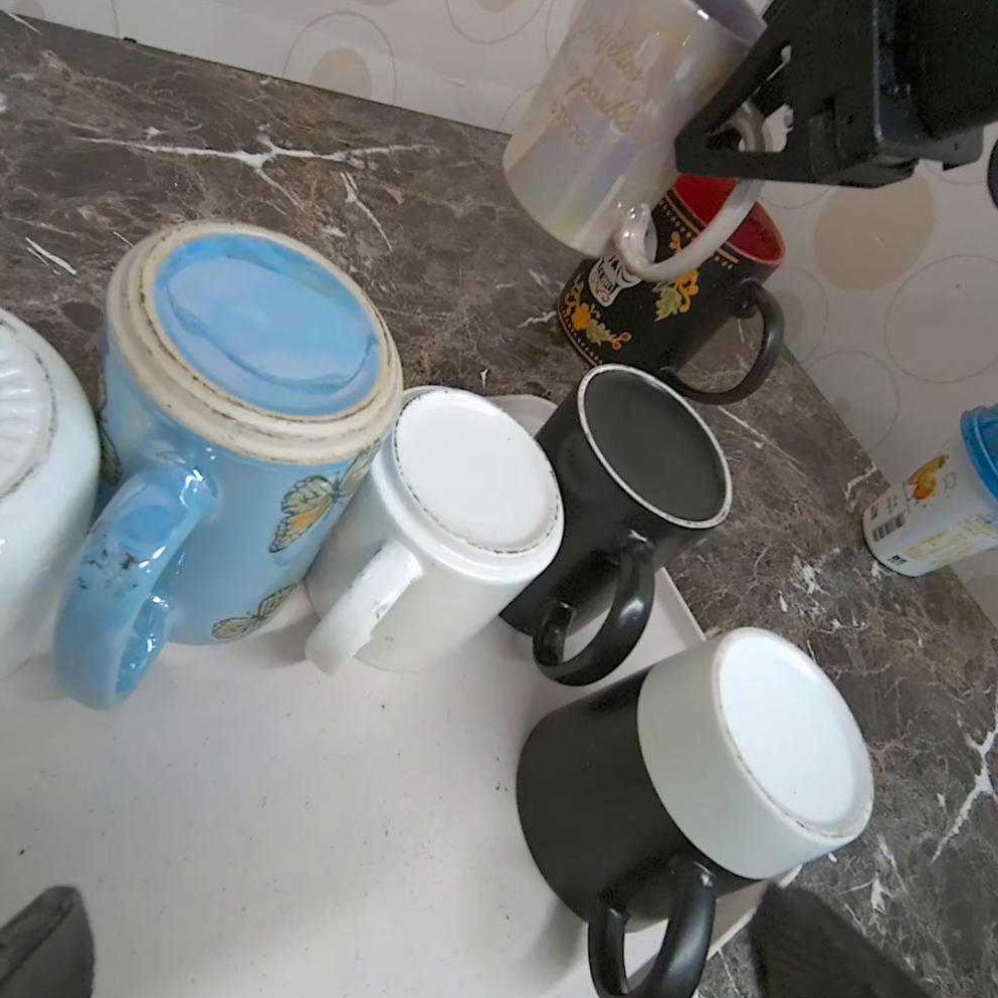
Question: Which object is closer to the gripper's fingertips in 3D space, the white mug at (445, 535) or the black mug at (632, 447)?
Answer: the white mug

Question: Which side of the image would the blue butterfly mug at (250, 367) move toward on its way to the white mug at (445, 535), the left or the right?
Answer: right

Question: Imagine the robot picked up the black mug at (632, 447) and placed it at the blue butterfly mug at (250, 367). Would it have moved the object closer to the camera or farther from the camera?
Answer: closer

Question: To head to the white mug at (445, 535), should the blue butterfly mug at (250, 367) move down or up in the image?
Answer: down

